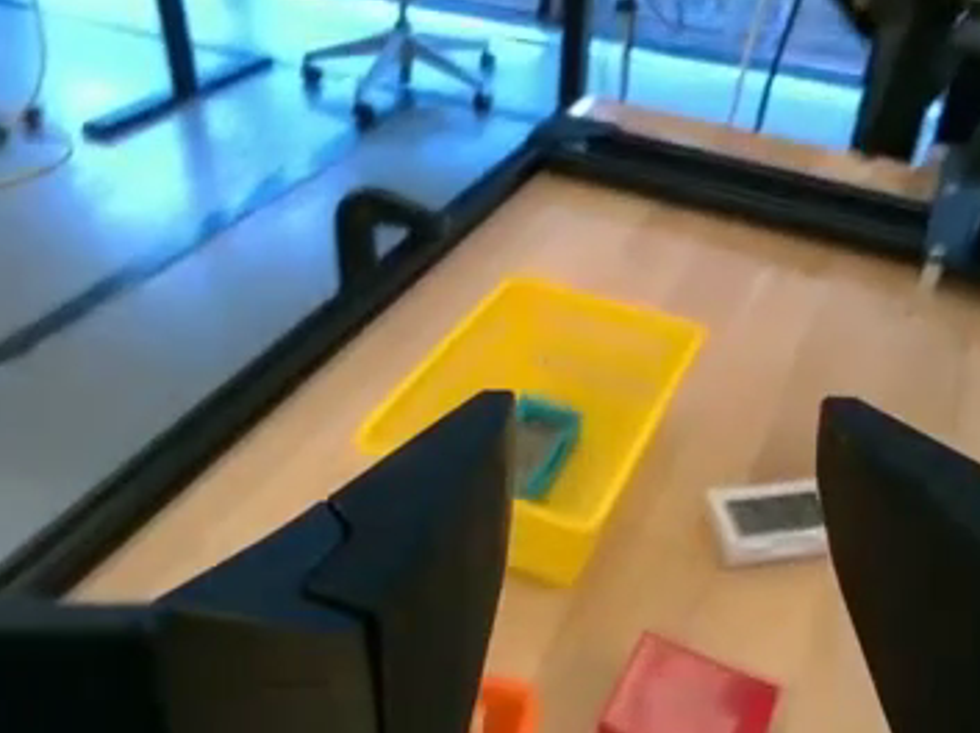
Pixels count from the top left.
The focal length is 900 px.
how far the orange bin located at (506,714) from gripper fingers 21.8 centimetres.
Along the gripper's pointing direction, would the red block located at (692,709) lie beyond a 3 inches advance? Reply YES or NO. YES.
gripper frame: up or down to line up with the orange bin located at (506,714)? Down.
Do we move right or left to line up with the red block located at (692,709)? Right.
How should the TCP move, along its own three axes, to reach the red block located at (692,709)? Right 3.0 centimetres, down 20.0 centimetres and forward 15.2 centimetres.
